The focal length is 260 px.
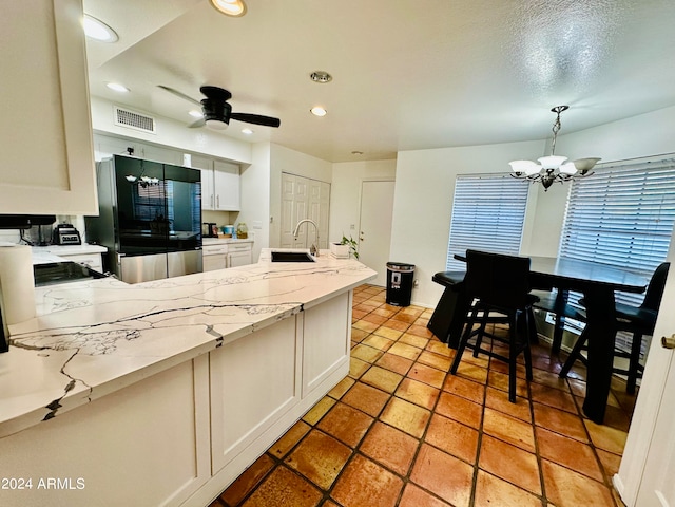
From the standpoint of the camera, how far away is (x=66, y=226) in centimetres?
279

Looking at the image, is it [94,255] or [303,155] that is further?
[303,155]

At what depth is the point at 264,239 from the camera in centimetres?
416

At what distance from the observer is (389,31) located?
148 centimetres

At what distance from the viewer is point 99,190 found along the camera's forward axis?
286 cm

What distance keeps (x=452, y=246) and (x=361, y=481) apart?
3132mm

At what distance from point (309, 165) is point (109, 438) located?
443 centimetres

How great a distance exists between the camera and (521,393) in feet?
6.75

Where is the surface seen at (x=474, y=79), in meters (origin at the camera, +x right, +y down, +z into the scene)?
(0.99, -1.26, 1.92)

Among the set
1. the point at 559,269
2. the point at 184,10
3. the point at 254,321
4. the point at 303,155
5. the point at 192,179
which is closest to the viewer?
the point at 254,321

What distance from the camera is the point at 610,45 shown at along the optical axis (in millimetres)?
1487

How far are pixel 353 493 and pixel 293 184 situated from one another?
4048 mm

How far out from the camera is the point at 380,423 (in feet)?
5.59

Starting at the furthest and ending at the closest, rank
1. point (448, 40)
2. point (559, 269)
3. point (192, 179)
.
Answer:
1. point (192, 179)
2. point (559, 269)
3. point (448, 40)

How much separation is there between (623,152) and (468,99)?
1.58 meters

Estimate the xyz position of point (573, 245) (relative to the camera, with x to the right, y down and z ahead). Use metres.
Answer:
(2.58, -0.09, 2.90)

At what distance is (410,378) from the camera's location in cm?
218

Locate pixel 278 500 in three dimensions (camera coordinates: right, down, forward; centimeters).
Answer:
(-27, 113, 122)

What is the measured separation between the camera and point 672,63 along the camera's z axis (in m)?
1.60

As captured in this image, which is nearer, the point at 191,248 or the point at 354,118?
the point at 354,118

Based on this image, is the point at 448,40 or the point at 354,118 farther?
the point at 354,118

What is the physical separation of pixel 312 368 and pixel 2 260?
149 cm

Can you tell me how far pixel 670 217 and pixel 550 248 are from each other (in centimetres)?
97
